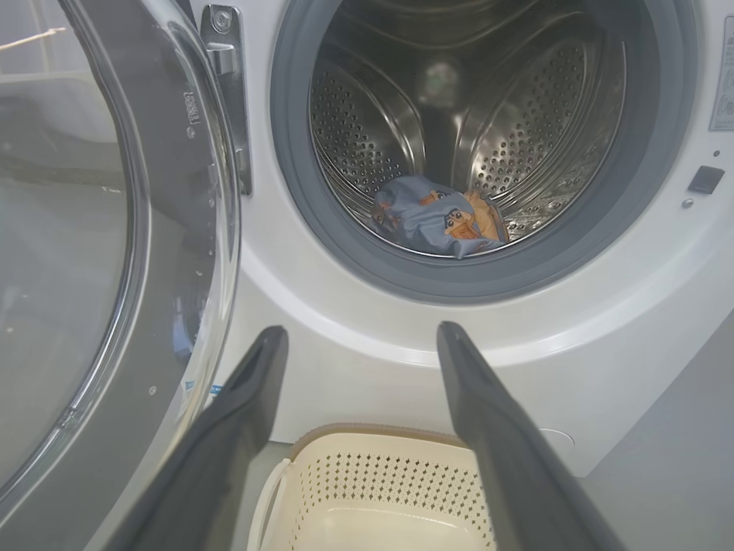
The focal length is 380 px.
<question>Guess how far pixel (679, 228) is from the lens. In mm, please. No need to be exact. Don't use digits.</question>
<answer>Three hundred twenty-six millimetres.</answer>
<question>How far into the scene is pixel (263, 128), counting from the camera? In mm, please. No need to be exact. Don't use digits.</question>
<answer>Three hundred one millimetres.</answer>
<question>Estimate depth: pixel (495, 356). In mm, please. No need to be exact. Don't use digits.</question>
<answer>Four hundred sixteen millimetres.</answer>
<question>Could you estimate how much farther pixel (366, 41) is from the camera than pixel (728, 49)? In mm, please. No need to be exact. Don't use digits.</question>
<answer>Two hundred seventy-seven millimetres.</answer>
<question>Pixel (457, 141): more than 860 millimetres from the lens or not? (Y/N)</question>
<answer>N.</answer>
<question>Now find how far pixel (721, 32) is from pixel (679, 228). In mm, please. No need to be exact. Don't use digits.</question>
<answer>One hundred fifty-six millimetres.</answer>
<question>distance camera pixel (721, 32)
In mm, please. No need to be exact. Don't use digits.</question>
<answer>Two hundred forty-one millimetres.</answer>
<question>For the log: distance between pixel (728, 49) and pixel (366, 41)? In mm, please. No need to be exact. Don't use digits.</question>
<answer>Four hundred fifteen millimetres.</answer>
